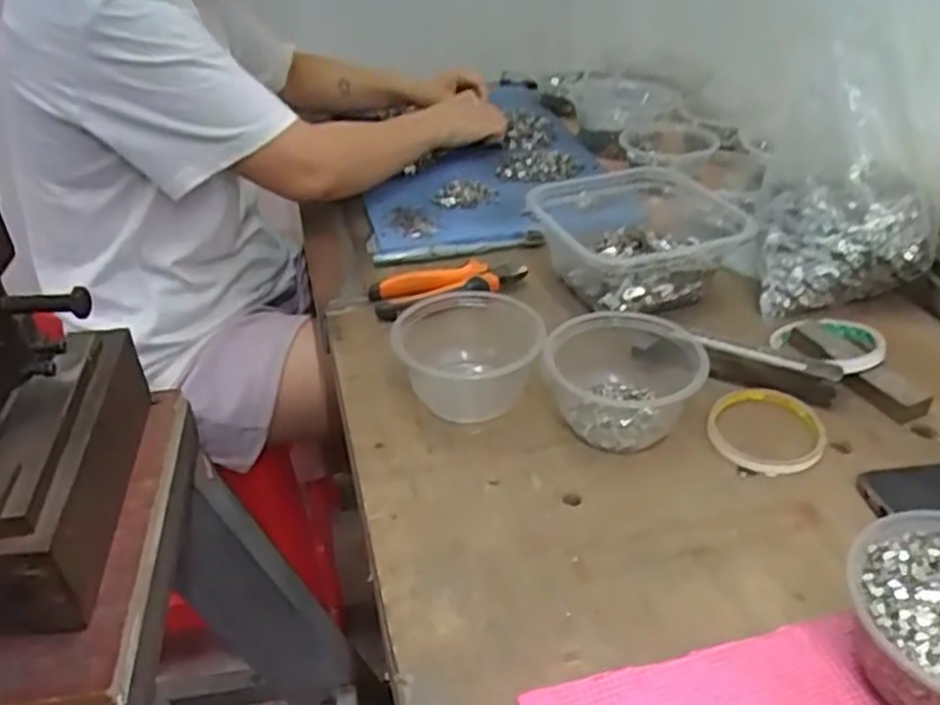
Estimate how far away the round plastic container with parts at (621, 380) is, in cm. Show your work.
Opposite edges: (543, 369), (709, 369)
Actual size ≈ 12.8 cm
Size in pixels = 709 − 543 = 166 px
Focal length ≈ 780 px
Distance from the camera = focal length × actual size ÷ size in pixels = 780 × 12.8 ÷ 166 = 60.1 cm
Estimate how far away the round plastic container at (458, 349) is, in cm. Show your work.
Opposite edges: (390, 337), (545, 337)
Actual size ≈ 12.6 cm
Size in pixels = 545 − 390 = 155 px
Distance from the camera = focal length × actual size ÷ size in pixels = 780 × 12.6 ÷ 155 = 63.4 cm
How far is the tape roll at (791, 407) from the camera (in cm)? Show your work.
Opposite edges: (706, 432), (826, 432)
Actual size ≈ 8.9 cm
Size in pixels = 826 − 706 = 120 px
Distance from the camera = focal length × actual size ÷ size in pixels = 780 × 8.9 ÷ 120 = 57.9 cm
